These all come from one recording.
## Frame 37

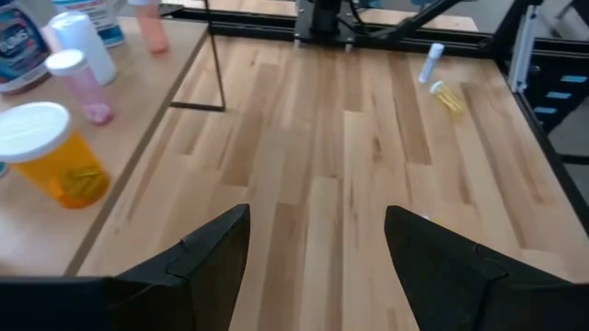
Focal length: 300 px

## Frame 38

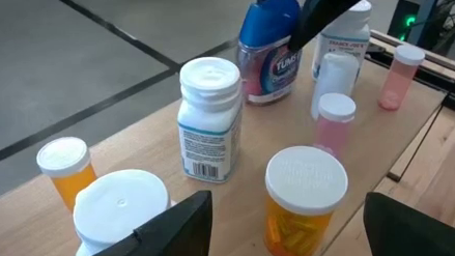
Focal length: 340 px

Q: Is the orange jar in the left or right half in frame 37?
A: left
